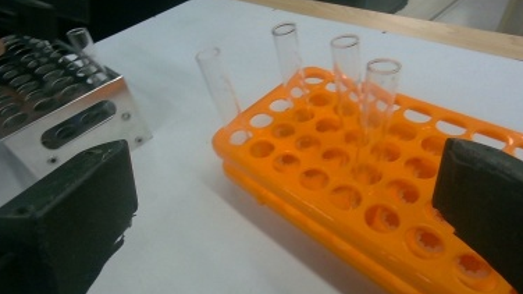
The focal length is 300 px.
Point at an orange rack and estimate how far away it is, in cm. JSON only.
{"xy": [379, 225], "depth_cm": 16.0}
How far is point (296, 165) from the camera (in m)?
0.20
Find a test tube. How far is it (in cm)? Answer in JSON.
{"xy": [284, 31], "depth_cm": 18.3}
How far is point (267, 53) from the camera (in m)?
0.41
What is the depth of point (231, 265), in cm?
20.4
